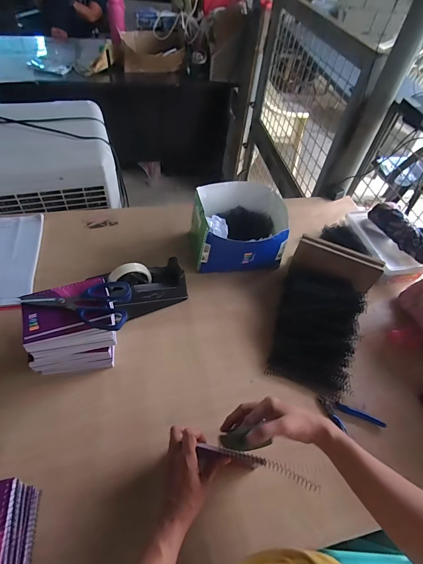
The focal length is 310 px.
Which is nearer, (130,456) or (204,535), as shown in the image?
(204,535)

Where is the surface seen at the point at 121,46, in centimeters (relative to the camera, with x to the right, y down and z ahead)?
(-56.0, -147.0, 192.7)

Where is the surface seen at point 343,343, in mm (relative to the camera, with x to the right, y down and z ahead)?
(287, 133, 669)

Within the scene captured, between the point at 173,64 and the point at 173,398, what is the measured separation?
2285mm

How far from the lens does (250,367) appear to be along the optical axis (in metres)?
0.650

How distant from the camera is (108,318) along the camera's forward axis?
1.654 feet

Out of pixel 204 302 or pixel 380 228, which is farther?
pixel 380 228

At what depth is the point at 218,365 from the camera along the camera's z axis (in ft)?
2.113

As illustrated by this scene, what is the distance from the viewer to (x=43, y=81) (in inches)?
74.30

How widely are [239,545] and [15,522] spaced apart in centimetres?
31.6

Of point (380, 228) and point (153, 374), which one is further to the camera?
point (380, 228)

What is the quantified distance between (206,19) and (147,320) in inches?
80.24

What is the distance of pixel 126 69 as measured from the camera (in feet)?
6.777

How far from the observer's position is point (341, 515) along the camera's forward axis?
494 millimetres

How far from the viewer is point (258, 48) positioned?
5.671ft

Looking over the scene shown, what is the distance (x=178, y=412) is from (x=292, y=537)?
26.4 centimetres

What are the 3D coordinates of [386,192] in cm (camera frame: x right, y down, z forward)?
(56.6, -28.9, 100.0)

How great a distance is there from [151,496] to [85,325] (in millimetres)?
300

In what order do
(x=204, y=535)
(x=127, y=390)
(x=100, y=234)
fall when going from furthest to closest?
(x=100, y=234) → (x=127, y=390) → (x=204, y=535)

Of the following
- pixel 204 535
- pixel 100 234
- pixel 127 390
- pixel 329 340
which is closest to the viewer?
pixel 204 535

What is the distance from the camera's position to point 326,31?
1135 millimetres

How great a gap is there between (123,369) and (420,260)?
795mm

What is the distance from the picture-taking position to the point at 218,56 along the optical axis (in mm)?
2005
